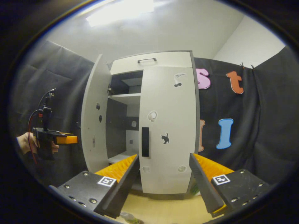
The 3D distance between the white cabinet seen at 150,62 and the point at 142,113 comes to 33.4 centimetres.
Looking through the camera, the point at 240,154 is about 57.3 centimetres away.
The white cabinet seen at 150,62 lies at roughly 50.7 centimetres from the camera.
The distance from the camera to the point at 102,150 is 47.4 centimetres.
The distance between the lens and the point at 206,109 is 70.0 centimetres.
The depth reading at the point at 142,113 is 45.5 centimetres.
